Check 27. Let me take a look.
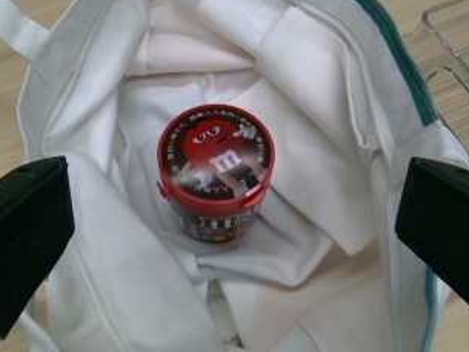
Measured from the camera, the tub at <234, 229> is 7.9 in away.
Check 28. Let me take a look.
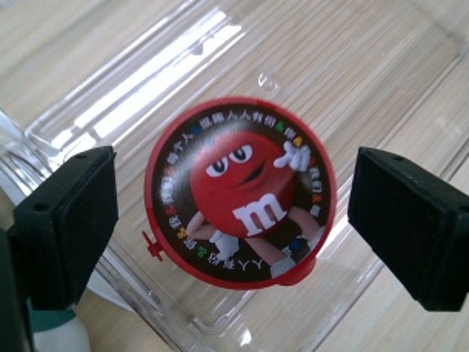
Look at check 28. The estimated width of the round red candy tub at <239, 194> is 2.1 in.
